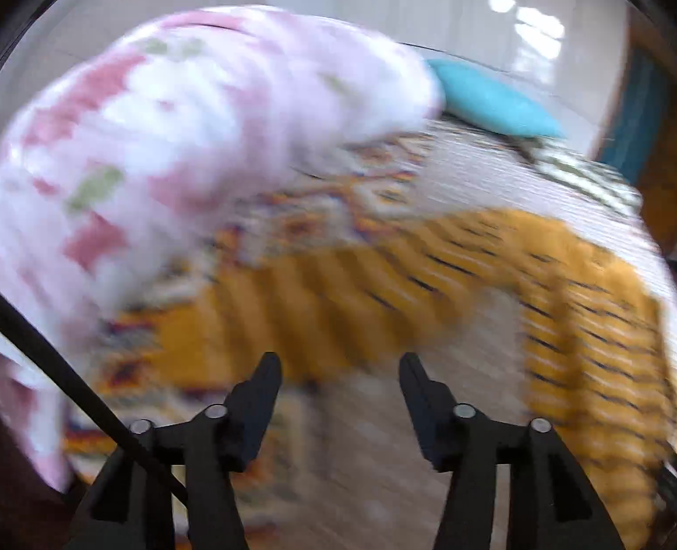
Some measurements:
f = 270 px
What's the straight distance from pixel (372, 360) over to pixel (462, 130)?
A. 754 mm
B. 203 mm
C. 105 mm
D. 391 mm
A.

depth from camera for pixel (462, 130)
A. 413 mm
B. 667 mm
B.

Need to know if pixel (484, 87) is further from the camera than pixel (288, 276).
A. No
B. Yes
B.

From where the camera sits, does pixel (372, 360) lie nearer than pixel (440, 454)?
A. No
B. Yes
A.

